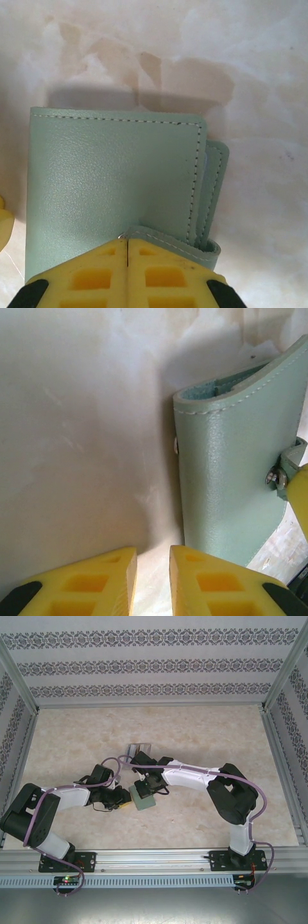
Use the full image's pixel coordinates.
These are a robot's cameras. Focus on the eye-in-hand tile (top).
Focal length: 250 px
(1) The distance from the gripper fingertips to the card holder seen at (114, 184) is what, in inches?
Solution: 1 inch.
